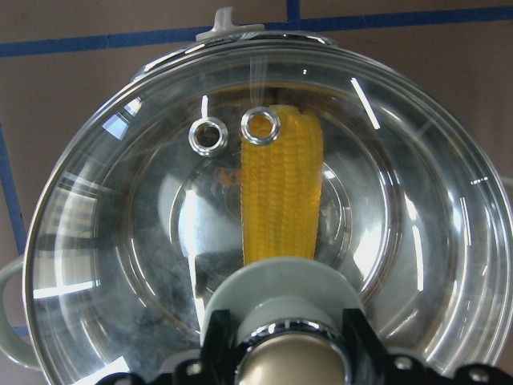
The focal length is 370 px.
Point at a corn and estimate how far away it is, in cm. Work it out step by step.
Pixel: (280, 192)
Edge pixels: (240, 185), (321, 185)
Apparent size = 321 - 240 = 81 px
Physical size ~ 4.7 cm
Depth = focal length * physical size / apparent size = 370 * 4.7 / 81 = 21.5 cm
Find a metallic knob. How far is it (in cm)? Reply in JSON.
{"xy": [293, 365], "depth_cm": 12.4}
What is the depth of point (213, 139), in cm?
20.8
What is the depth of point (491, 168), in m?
0.175
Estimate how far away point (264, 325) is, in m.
0.131
